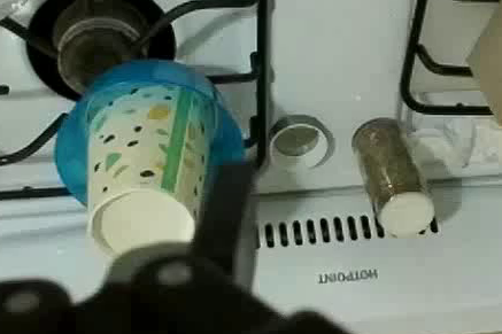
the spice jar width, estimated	40 mm.
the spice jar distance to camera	596 mm.
